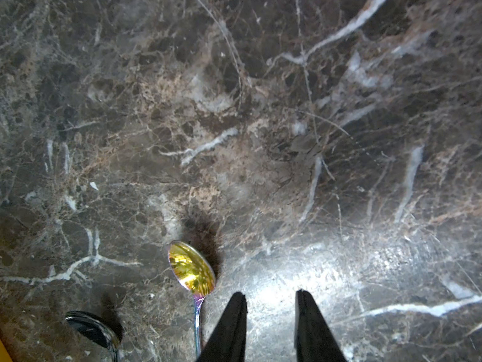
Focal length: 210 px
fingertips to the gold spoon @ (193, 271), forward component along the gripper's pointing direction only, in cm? 4.2
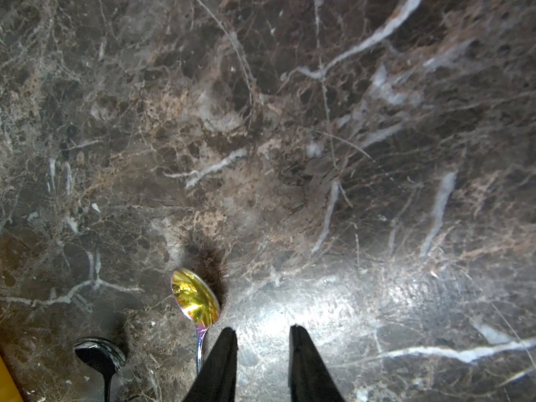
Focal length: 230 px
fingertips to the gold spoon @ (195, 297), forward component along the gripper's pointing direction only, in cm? 4.5
